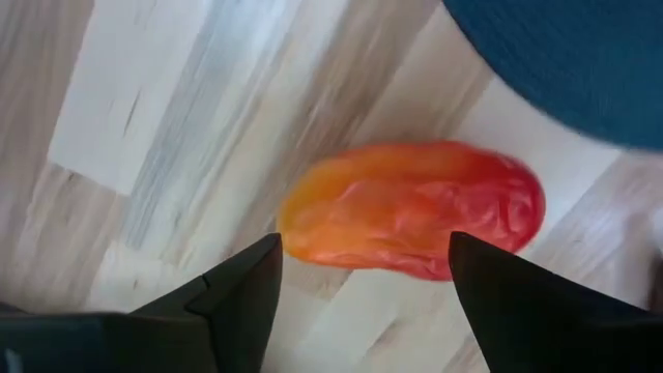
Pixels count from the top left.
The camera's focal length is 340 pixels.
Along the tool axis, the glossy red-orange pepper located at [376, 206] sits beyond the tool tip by 0.04 m.
